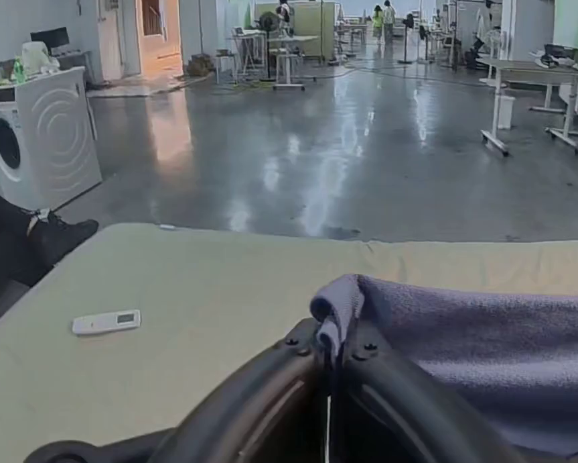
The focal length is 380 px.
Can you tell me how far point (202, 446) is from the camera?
0.062 m

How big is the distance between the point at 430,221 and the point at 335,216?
0.539 m

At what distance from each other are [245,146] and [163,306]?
258.2 centimetres

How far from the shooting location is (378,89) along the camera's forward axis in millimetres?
5011

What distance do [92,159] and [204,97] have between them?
120.10 inches

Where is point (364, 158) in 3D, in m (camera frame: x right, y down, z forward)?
(0.585, -0.565, 2.868)

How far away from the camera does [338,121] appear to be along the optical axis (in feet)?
12.404

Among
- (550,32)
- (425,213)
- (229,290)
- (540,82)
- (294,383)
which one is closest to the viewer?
(294,383)

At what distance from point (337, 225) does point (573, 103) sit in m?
2.875

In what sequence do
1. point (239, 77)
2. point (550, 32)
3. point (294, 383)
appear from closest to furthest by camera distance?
point (294, 383)
point (550, 32)
point (239, 77)

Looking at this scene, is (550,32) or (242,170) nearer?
(242,170)

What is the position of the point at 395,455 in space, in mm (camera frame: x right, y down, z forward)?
(20, 48, 70)

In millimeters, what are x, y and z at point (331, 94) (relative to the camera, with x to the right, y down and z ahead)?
(548, -1830, 4869)

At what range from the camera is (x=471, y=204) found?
2095 mm

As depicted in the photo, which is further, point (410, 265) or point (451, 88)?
point (451, 88)

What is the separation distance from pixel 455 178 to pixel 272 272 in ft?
6.391

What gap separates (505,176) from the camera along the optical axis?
2374mm

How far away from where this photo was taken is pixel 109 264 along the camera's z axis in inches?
39.15

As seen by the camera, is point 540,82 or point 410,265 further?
point 540,82

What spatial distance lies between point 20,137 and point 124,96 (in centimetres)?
421.9

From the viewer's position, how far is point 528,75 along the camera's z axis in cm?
245.6

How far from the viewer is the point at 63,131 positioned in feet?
7.221

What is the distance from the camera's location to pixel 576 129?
3114 millimetres
